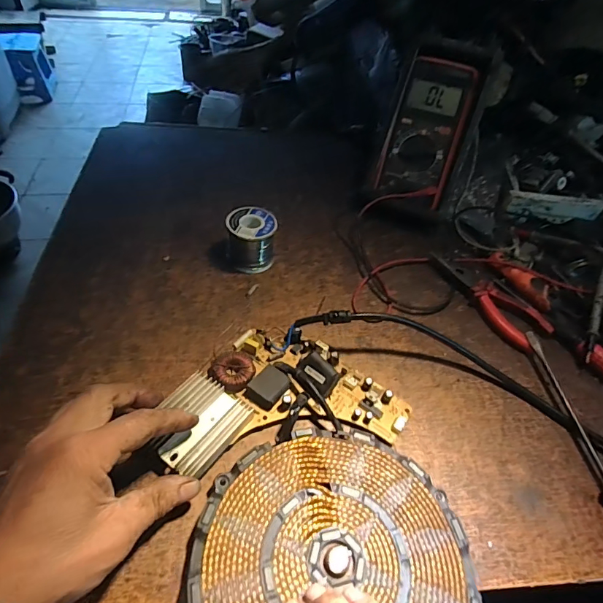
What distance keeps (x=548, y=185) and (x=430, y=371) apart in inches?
13.91

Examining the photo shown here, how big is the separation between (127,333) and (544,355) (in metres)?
0.407

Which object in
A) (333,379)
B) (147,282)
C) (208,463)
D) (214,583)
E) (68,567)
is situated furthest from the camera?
(147,282)

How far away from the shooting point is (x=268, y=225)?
442 mm

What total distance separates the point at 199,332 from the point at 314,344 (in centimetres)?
10.9

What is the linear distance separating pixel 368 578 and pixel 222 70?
2708 mm

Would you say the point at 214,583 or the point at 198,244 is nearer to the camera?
the point at 214,583

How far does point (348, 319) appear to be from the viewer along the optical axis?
0.377 meters

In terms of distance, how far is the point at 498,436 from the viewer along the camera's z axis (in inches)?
14.50

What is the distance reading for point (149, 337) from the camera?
39.2cm

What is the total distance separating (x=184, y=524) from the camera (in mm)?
293

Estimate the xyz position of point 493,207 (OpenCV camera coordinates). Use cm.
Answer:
(26.0, -12.7, 57.6)

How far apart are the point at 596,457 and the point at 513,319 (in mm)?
153

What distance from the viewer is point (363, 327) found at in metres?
0.431

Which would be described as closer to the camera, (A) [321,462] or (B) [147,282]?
(A) [321,462]

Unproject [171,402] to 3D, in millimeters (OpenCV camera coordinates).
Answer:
(-102, 79, 333)

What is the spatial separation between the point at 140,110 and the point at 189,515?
2.674m

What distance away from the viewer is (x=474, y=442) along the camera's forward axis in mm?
362

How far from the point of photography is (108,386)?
302mm

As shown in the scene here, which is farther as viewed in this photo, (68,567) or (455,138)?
(455,138)

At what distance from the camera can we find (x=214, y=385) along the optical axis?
35.2cm

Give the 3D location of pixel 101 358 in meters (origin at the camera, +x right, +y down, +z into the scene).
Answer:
(-0.174, 0.049, 0.372)

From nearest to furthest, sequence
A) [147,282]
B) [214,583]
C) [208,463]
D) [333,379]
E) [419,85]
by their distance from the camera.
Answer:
[214,583] → [208,463] → [333,379] → [147,282] → [419,85]
